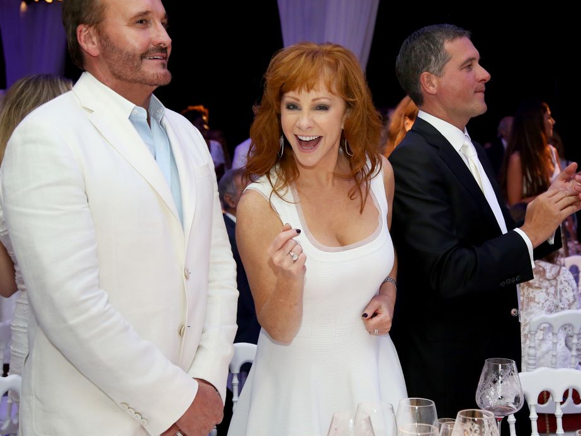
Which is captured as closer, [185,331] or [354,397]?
[185,331]

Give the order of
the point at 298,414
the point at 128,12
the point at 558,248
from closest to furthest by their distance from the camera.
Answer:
1. the point at 128,12
2. the point at 298,414
3. the point at 558,248

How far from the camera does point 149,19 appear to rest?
1998 mm

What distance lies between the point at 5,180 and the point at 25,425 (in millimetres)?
587

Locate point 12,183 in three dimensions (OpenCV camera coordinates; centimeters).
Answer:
(-62, -8, 180)

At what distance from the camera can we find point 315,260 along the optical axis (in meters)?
2.36

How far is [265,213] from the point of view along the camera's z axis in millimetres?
2414

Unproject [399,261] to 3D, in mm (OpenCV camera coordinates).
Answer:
(365, 147, 2717)

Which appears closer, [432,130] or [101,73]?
[101,73]

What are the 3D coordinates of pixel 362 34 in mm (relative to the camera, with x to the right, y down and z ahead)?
(726, -1856, 8220)

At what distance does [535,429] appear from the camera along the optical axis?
2.49m

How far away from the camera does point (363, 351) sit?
7.98 feet

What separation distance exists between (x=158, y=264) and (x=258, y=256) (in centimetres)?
49

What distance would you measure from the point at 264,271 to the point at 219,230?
0.19 meters

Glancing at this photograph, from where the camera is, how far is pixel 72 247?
1.77 meters

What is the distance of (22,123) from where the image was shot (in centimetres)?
185

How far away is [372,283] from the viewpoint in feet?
8.00

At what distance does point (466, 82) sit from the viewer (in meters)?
2.76

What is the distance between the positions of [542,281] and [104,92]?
8.38 feet

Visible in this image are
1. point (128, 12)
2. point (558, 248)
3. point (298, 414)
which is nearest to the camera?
point (128, 12)

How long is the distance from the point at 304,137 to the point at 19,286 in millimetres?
1428

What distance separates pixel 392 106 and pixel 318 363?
24.6 feet
